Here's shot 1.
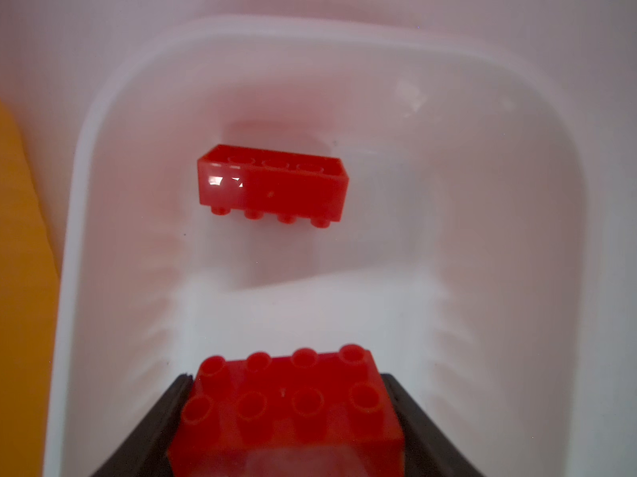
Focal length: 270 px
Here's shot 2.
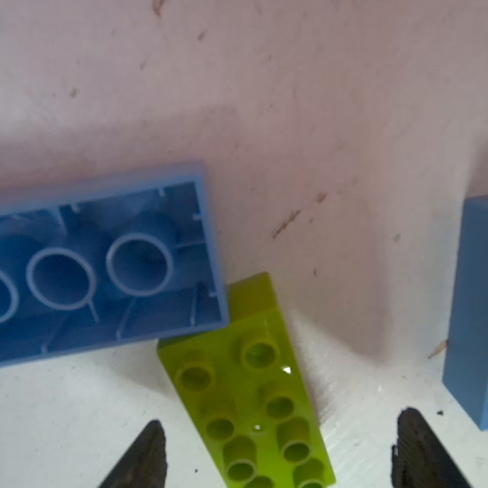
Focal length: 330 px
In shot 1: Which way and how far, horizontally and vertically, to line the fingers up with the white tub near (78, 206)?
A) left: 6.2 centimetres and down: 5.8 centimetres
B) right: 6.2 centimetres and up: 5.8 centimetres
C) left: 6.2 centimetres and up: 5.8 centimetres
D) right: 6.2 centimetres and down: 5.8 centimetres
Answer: C) left: 6.2 centimetres and up: 5.8 centimetres
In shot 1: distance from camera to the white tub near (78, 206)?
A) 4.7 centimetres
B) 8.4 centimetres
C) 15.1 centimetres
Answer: B) 8.4 centimetres
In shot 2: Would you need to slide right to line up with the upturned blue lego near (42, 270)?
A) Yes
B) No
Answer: B) No
